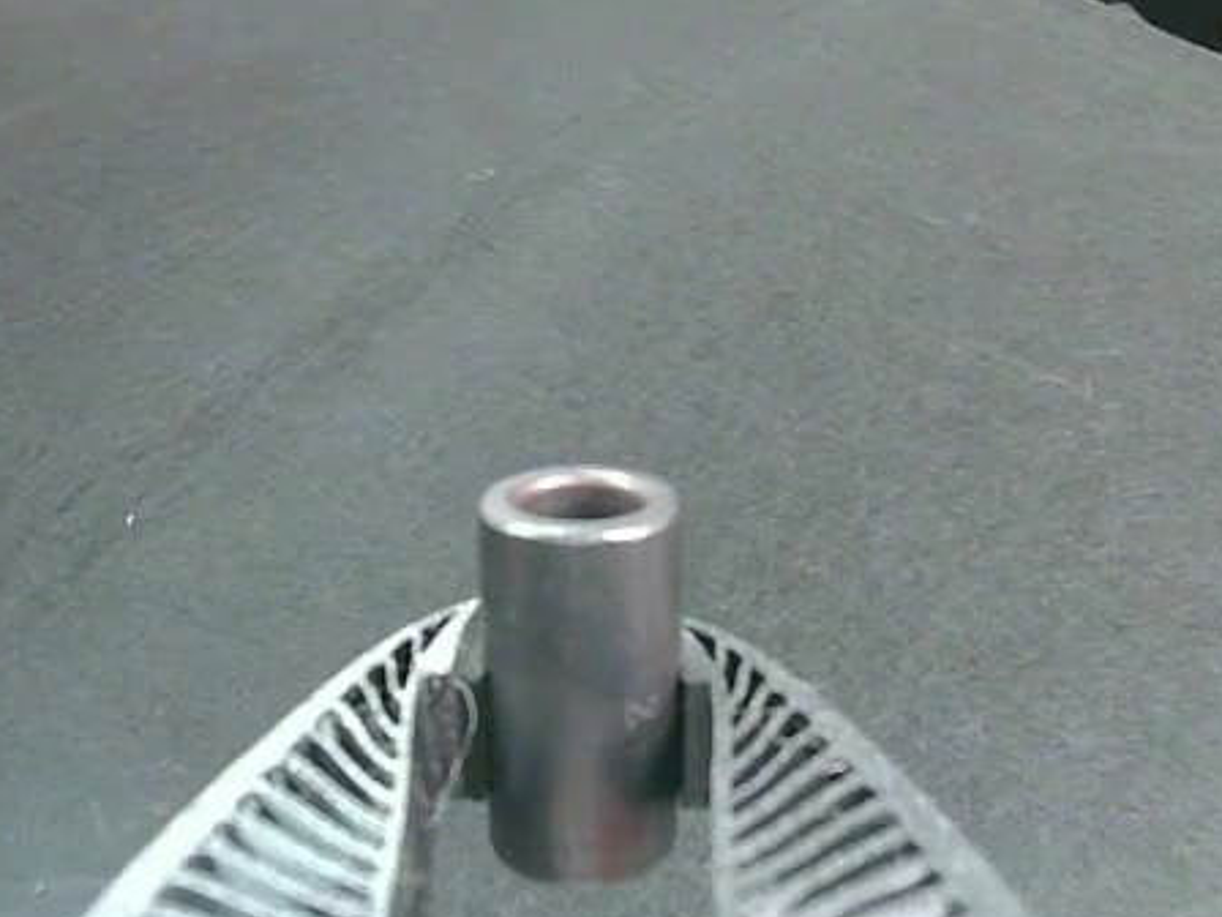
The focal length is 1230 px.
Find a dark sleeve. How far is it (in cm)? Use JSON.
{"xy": [576, 648], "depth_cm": 11.5}
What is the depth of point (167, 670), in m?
0.230
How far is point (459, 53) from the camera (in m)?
0.373
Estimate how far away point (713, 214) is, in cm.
33.0
